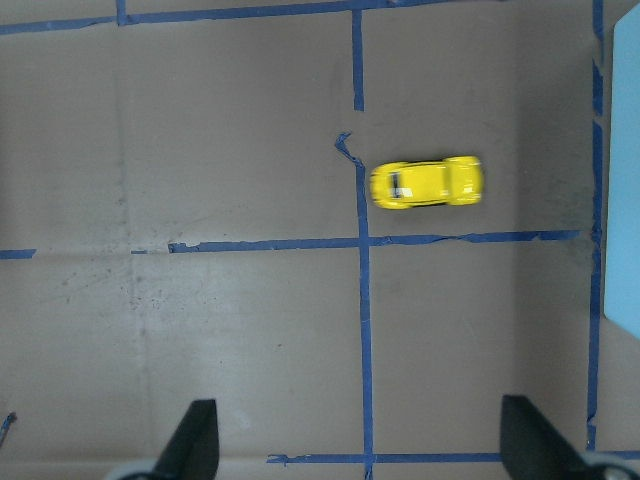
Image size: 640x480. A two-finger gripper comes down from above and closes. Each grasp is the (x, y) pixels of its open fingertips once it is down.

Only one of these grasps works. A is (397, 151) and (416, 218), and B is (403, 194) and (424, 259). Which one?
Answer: A

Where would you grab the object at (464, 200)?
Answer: [[424, 151], [427, 215]]

